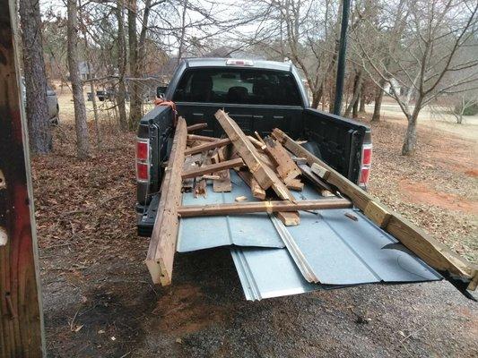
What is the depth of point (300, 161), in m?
4.434
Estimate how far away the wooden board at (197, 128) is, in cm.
565.0
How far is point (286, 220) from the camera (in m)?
3.106
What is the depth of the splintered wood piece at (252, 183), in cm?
360.8
